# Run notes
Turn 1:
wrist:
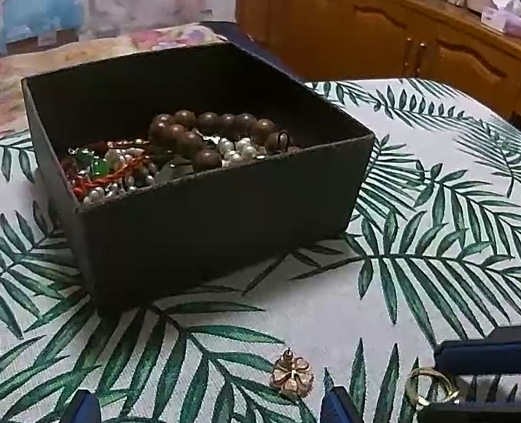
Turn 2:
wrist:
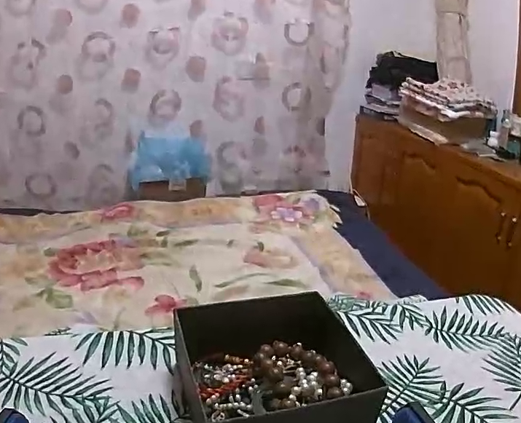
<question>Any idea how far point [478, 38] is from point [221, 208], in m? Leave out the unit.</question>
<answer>1.570</answer>
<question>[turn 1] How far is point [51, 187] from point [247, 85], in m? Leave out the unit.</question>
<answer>0.131</answer>
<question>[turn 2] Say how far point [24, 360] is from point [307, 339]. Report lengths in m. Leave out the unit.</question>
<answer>0.261</answer>
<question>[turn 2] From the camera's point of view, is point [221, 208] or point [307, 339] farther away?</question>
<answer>point [221, 208]</answer>
